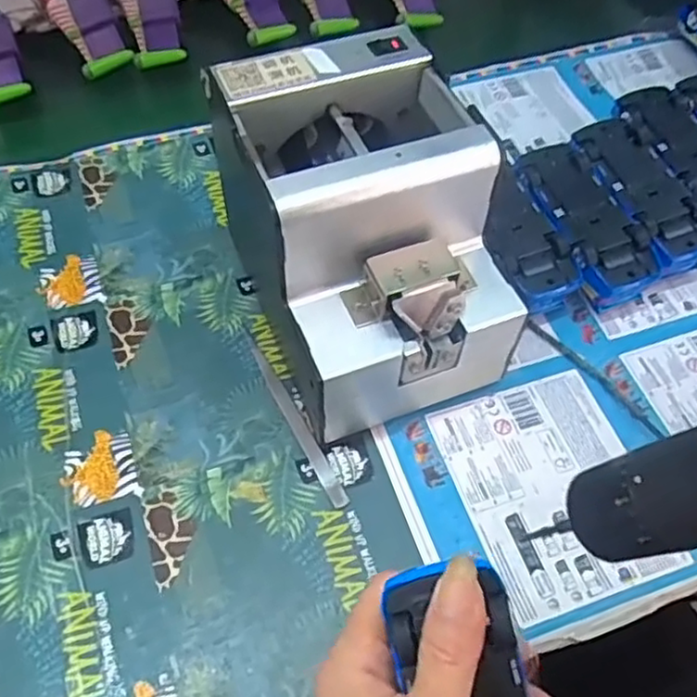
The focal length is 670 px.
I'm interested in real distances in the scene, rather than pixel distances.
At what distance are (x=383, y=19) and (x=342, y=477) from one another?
44.5 centimetres

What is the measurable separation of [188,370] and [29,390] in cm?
9.9

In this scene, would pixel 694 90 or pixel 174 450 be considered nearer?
pixel 174 450

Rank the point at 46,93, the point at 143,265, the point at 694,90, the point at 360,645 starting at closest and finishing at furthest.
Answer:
the point at 360,645 < the point at 143,265 < the point at 694,90 < the point at 46,93

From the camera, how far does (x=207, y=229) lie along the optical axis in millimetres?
499

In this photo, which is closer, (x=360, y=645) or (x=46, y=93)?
(x=360, y=645)

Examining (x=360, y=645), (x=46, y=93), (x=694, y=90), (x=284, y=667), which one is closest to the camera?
(x=360, y=645)

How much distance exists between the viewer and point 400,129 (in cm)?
41.3

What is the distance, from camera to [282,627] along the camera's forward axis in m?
0.350

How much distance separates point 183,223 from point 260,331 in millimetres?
117

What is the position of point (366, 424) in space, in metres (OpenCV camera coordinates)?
(0.011, 0.047, 0.415)

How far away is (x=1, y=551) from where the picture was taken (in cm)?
36.5

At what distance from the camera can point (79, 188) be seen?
516 millimetres

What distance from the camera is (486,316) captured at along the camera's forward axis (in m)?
0.378

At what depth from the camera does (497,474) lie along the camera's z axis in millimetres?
399

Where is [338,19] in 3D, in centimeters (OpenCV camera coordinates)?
(-0.9, -29.8, 60.8)

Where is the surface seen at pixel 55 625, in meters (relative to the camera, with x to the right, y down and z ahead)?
(-0.152, 0.144, 0.348)

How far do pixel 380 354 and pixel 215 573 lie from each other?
0.490ft

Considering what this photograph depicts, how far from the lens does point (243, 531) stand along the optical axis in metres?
0.376

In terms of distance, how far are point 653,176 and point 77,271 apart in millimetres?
419

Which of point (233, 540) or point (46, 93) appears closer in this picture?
point (233, 540)

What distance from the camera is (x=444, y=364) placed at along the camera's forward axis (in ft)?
1.229

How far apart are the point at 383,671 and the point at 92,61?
0.532 m
